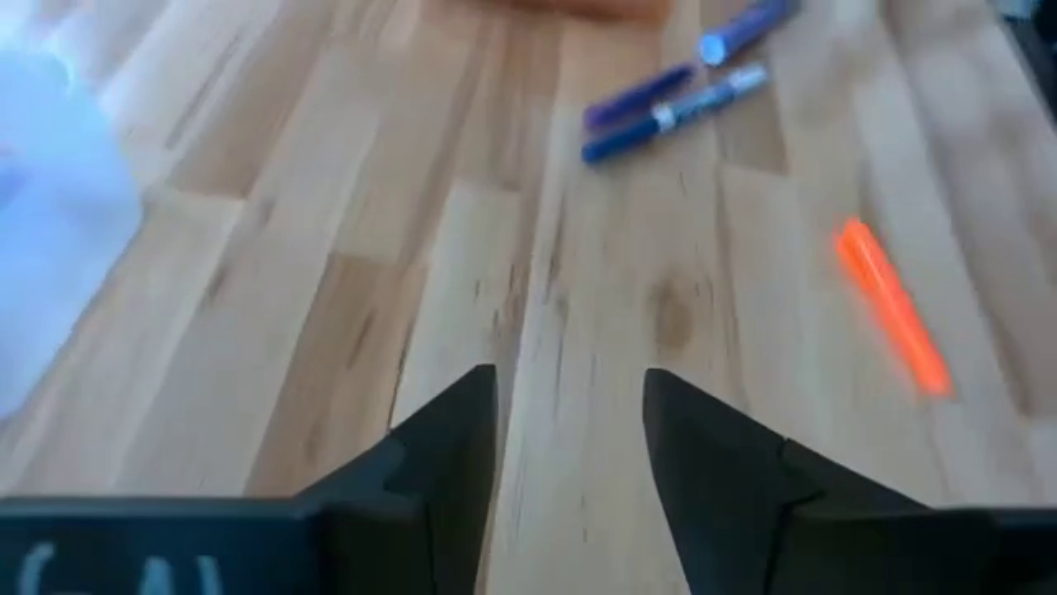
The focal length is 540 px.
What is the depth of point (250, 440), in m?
0.193
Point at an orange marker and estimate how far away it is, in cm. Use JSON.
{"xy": [861, 253], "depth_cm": 25.6}
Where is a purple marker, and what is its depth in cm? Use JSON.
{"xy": [724, 42], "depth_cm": 31.7}
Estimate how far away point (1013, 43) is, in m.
0.376
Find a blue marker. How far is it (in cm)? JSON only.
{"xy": [677, 113], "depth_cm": 29.0}
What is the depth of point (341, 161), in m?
0.259
